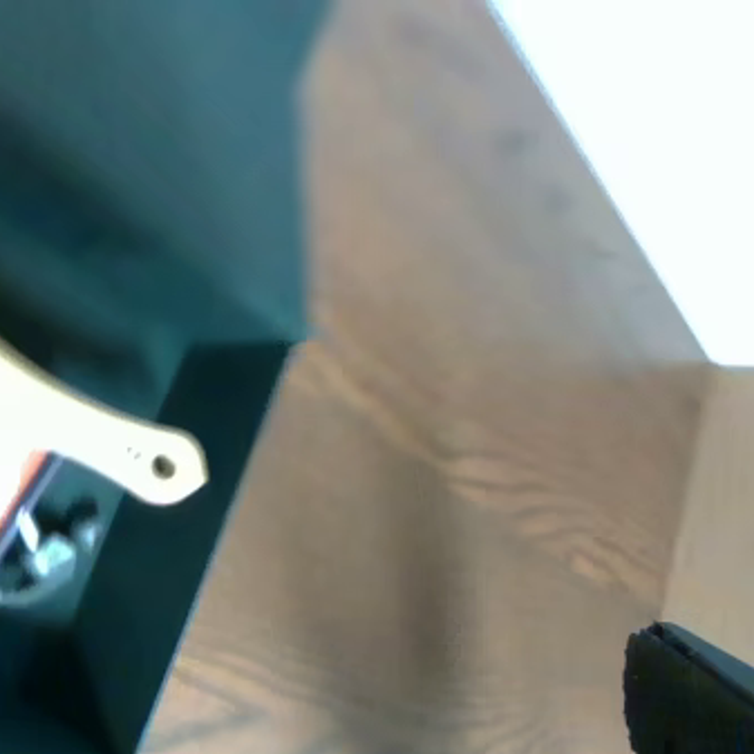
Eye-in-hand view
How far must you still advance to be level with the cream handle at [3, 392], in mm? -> To be level with the cream handle at [3, 392], the gripper must still advance 146 mm.
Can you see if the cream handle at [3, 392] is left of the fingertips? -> yep
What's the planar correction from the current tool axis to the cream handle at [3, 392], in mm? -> The in-plane displacement from the gripper axis to the cream handle at [3, 392] amounts to 90 mm to the left and 29 mm down.
